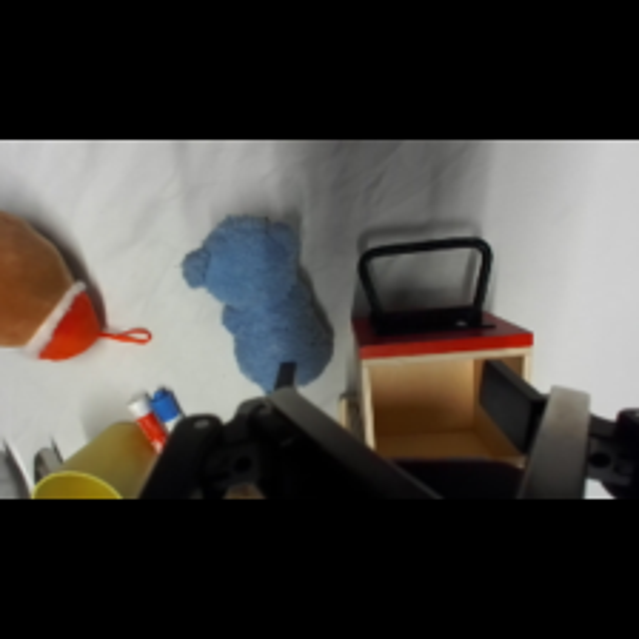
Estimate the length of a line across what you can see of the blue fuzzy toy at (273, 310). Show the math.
Real size ≈ 13.6 cm
Opposite edges: (221, 226), (315, 376)
Apparent size = √((315 - 221)² + (376 - 226)²) = 177 px
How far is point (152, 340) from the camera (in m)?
0.32
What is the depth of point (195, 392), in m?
0.34
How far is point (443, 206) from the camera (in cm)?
28.4
